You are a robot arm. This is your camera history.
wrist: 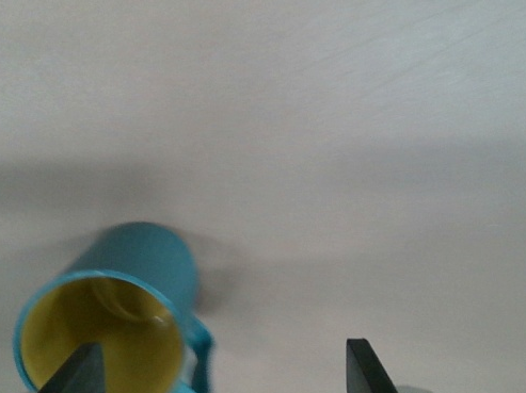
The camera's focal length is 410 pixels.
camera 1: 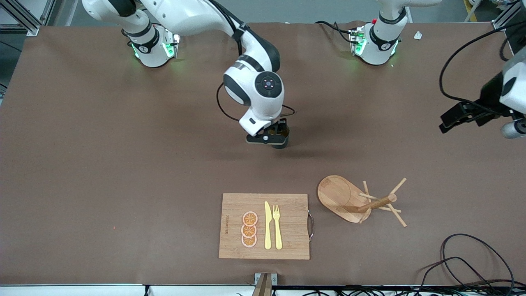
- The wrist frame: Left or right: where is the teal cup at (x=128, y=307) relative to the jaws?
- left
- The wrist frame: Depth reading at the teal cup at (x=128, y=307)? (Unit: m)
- 0.294 m
